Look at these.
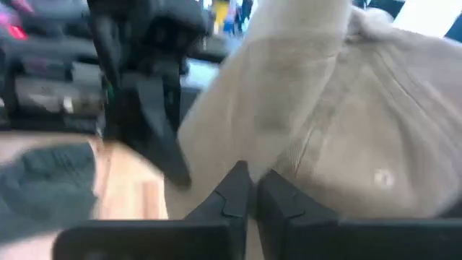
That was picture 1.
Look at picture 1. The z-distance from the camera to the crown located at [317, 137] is twelve centimetres.
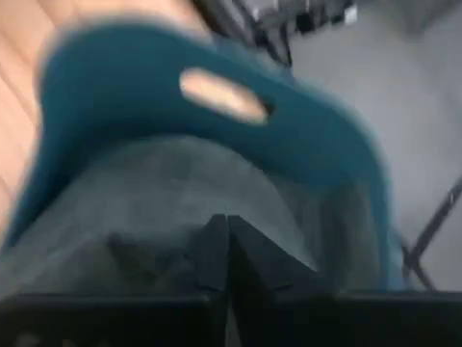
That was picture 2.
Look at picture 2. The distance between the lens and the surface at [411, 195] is one hundred eighty-five centimetres.
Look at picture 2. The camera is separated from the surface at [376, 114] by one hundred eighty-nine centimetres.
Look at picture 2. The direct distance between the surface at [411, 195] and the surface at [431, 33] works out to one hundred thirty-seven centimetres.
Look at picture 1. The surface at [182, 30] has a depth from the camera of eighteen centimetres.
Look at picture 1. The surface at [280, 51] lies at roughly eleven centimetres from the camera.
